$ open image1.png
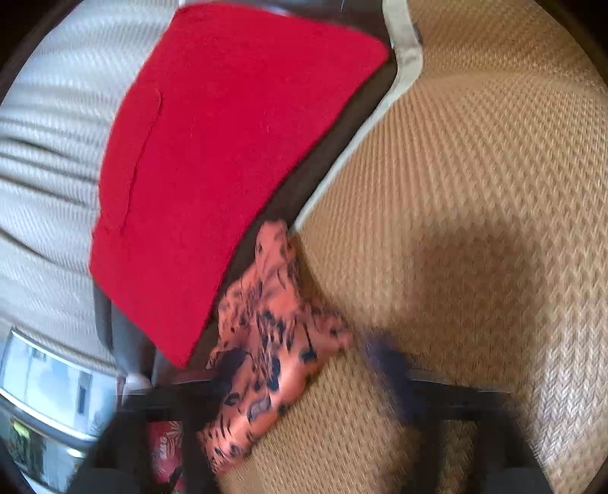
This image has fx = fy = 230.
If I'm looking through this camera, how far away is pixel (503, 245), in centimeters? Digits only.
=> 6.9
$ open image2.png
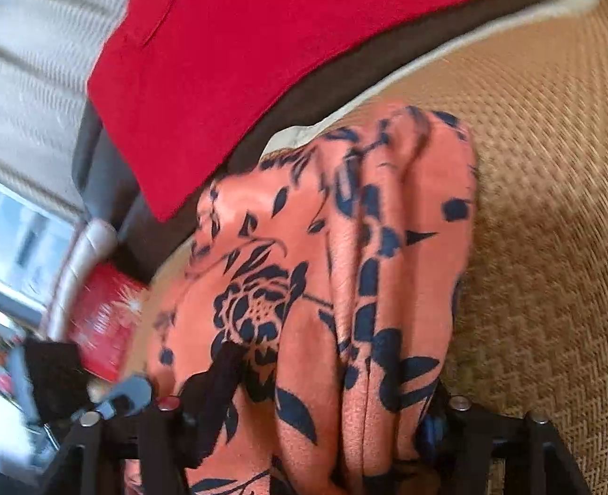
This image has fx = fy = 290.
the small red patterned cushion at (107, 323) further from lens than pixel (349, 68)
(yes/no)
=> yes
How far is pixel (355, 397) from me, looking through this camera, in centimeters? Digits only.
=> 6.9
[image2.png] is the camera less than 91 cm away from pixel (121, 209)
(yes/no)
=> yes
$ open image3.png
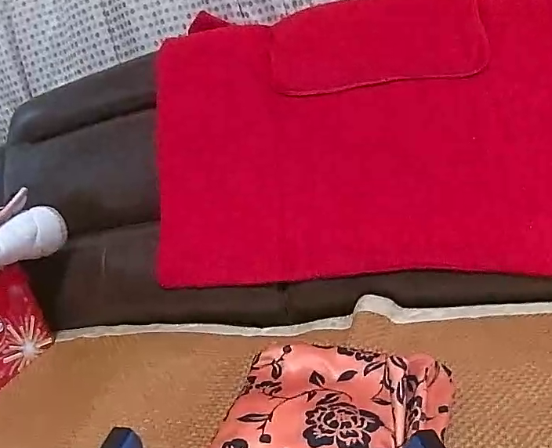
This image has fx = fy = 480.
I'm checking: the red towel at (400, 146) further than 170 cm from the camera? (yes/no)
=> no
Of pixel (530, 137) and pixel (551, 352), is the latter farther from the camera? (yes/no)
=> no
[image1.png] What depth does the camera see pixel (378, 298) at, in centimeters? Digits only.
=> 11.9
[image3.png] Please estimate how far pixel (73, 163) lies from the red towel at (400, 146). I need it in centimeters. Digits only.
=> 64.6
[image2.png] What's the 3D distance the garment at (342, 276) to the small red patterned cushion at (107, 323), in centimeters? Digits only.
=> 74.4
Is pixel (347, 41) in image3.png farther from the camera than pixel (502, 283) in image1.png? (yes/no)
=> yes
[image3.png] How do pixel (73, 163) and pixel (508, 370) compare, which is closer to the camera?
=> pixel (508, 370)
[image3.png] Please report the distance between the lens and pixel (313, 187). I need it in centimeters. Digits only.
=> 75.7
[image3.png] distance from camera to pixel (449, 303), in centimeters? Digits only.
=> 68.4
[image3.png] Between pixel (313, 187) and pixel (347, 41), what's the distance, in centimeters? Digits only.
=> 25.6
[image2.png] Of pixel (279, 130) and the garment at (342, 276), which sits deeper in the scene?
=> pixel (279, 130)
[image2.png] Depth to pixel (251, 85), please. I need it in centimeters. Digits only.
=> 31.6
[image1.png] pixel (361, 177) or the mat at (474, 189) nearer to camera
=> mat at (474, 189)
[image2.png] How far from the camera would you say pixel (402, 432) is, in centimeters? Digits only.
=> 6.4
